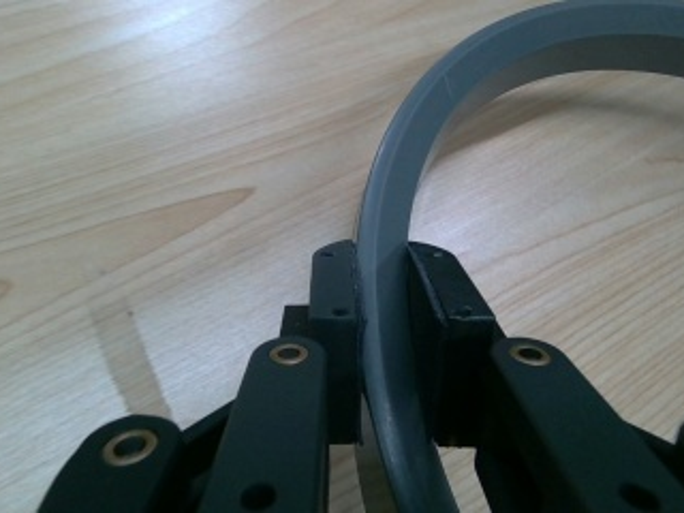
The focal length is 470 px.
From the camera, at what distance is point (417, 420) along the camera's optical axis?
0.275 ft

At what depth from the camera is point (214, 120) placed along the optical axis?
0.159 m

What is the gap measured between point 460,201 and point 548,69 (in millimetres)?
50

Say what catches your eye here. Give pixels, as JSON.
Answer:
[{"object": "band", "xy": [390, 278]}]

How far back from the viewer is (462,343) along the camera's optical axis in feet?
0.242

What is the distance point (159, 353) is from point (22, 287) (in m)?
0.041

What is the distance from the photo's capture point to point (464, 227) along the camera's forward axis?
0.159 metres

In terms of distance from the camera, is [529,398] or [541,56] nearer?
[529,398]

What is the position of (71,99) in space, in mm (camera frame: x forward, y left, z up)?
(152, 89, 52)

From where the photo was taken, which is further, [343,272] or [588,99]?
[588,99]

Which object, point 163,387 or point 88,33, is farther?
point 88,33

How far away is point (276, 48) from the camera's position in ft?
0.586

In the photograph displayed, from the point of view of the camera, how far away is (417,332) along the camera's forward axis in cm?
8.7

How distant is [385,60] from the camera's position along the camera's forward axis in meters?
0.187

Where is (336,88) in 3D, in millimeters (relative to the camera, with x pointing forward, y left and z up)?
(175, 2, 63)

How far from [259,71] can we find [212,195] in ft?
0.186

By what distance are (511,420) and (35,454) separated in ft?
0.360

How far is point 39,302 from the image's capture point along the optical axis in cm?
12.4
